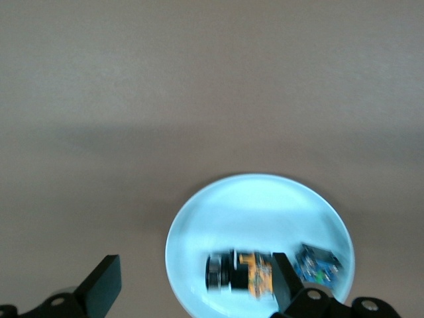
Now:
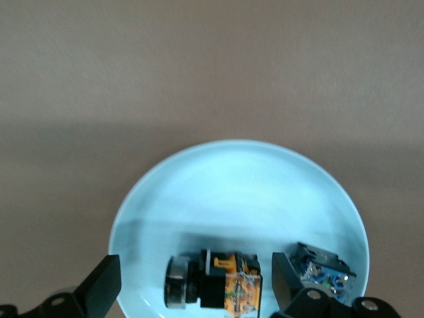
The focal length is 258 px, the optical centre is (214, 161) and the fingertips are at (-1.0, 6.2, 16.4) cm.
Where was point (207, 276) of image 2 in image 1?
[235, 270]
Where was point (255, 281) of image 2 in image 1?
[269, 271]
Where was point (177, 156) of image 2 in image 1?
[210, 186]
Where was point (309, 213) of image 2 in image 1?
[308, 221]
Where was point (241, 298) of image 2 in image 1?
[260, 283]
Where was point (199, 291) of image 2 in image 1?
[229, 278]
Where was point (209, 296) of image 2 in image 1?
[237, 282]
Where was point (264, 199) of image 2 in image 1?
[274, 212]
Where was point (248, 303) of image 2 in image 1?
[264, 286]
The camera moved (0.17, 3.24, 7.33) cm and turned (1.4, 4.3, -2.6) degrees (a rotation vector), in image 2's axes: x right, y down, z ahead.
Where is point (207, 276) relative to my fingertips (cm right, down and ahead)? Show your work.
Same point in image 1: (235, 270)
Lens distortion: small
Without the rotation = (235, 270) rotated by (-1.4, -4.3, 2.6) degrees = (211, 278)
Parallax in x = 211 - 207 = 4 px, too small to triangulate
Estimated depth ≈ 17.1 cm
Right of the camera = (x - centre x) · depth / focal length = (207 - 214) · 17.1 / 258 = -0.5 cm
Down from the camera = (y - centre y) · depth / focal length = (276 - 161) · 17.1 / 258 = 7.6 cm
Offset = (right, down, depth) - fingertips = (-0.5, 7.6, 17.1) - (-1.0, 6.2, 16.4) = (0.5, 1.4, 0.7) cm
Between the fingers? maybe
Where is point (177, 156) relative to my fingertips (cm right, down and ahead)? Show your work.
Same point in image 1: (210, 186)
Lens distortion: small
Without the rotation = (210, 186) rotated by (-1.4, -4.3, 2.6) degrees = (189, 192)
Parallax in y = 192 - 156 = 36 px
Pixels from centre = 192 - 161 = 31 px
Depth = (focal length · move down - pixels from centre · move ahead) / parallax = (258 · 3.24 - 31 · 7.33) / 36 = (835.92 - 227.23) / 36 = 608.69 / 36 = 16.9 cm
Right of the camera = (x - centre x) · depth / focal length = (177 - 214) · 16.9 / 258 = -2.4 cm
Down from the camera = (y - centre y) · depth / focal length = (156 - 161) · 16.9 / 258 = -0.3 cm
Offset = (right, down, depth) - fingertips = (-2.4, -0.3, 16.9) - (-1.0, 6.2, 16.4) = (-1.4, -6.5, 0.5) cm
Between the fingers? no
